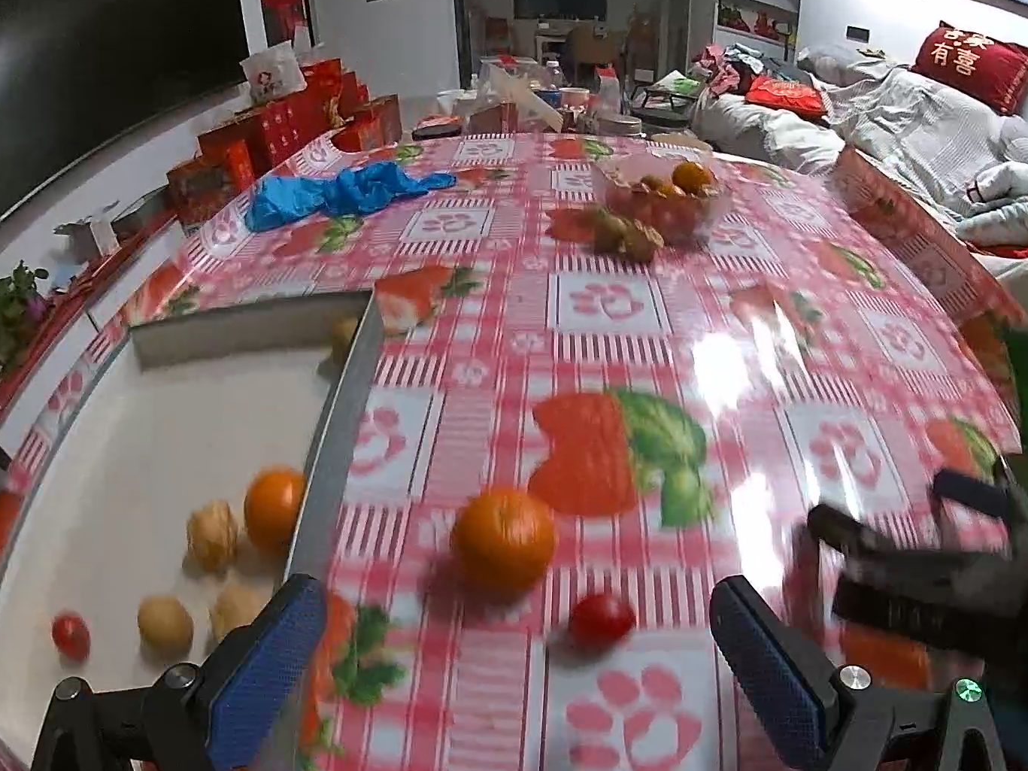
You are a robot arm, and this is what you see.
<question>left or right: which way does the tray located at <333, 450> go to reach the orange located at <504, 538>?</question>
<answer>right</answer>
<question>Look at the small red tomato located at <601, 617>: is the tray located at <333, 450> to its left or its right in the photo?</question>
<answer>left</answer>
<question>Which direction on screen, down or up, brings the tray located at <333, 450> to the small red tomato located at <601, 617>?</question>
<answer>down</answer>
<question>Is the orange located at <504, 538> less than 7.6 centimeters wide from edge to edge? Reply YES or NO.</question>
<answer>YES</answer>
